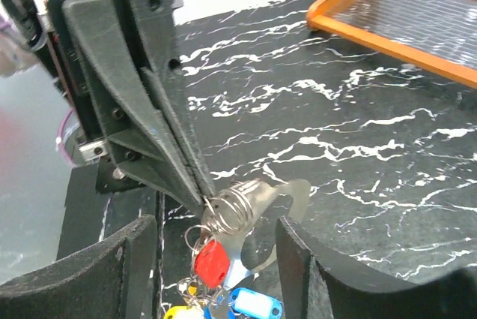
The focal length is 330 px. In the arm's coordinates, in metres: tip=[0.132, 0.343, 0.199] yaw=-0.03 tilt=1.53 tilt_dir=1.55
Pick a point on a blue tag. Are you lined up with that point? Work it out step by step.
Blue tag: pixel (257, 305)
Where the gripper would land if lowered vertically: (225, 248)
Gap right in the image ≈ 0.002 m
Gap up in the image ≈ 0.014 m, after correcting for the viewing angle (in raw pixels, the point is below the landing spot)
Image right, in the arm's axes = (cos(yaw), sin(yaw)) = (cos(-0.03), sin(-0.03)) = (1.000, -0.030)
Image up, in the arm's axes = (-sin(yaw), cos(yaw)) = (0.030, 1.000)
Move = gap right × image right + gap up × image up = 0.002 × (1.000, -0.030) + 0.014 × (0.030, 1.000) = (0.002, 0.014) m
Target = tip + move = (0.132, 0.343) + (0.002, 0.014) = (0.134, 0.357) m
Distance to move = √(0.002² + 0.014²) = 0.014 m
Lined up (within 0.02 m)? 0.014 < 0.02, so yes
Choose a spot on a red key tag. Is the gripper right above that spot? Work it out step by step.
Red key tag: pixel (211, 259)
Where the gripper would land if lowered vertically: (225, 248)
Gap right in the image ≈ -0.009 m
Gap up in the image ≈ -0.003 m
Image right, in the arm's axes = (cos(yaw), sin(yaw)) = (cos(-0.03), sin(-0.03)) = (1.000, -0.030)
Image up, in the arm's axes = (-sin(yaw), cos(yaw)) = (0.030, 1.000)
Move = gap right × image right + gap up × image up = -0.009 × (1.000, -0.030) + (-0.003) × (0.030, 1.000) = (-0.009, -0.003) m
Target = tip + move = (0.132, 0.343) + (-0.009, -0.003) = (0.123, 0.340) m
Distance to move = √((-0.009)² + (-0.003)²) = 0.009 m
Lined up (within 0.02 m)? 0.009 < 0.02, so yes
